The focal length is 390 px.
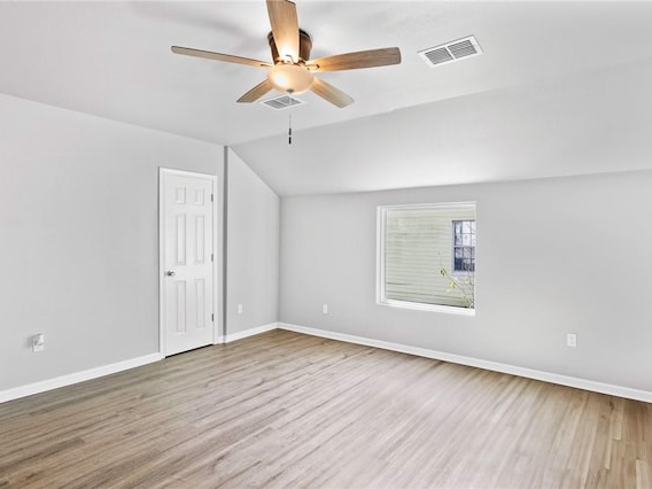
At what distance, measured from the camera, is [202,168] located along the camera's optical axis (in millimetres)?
5018

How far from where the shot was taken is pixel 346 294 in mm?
5426

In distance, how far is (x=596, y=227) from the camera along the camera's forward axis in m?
3.57

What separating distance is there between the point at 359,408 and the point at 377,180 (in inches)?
105

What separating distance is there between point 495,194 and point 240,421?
3.32 m

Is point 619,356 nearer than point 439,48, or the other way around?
point 439,48

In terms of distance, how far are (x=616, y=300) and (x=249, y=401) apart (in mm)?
3413

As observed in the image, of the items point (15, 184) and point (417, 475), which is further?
point (15, 184)

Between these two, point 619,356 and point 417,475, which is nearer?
point 417,475

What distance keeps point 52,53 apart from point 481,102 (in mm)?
3211

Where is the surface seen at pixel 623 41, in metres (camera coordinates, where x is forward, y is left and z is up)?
(2.28, -1.78, 1.21)

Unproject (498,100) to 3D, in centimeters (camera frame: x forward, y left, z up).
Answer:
(320, -143, 119)

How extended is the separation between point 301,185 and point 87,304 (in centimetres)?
291

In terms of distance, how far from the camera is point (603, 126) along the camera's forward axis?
10.1 feet

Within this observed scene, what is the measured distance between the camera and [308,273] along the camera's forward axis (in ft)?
19.0

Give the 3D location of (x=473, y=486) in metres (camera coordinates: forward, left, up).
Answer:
(2.24, -0.85, -1.39)

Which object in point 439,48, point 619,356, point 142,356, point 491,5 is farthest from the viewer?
point 142,356

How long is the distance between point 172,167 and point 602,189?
452 centimetres

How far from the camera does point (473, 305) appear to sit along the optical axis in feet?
15.0

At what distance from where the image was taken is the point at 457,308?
464 cm

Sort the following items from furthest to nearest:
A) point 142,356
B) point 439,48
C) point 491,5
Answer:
point 142,356
point 439,48
point 491,5

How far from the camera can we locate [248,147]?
17.0 feet

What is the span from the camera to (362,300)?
5.27 metres
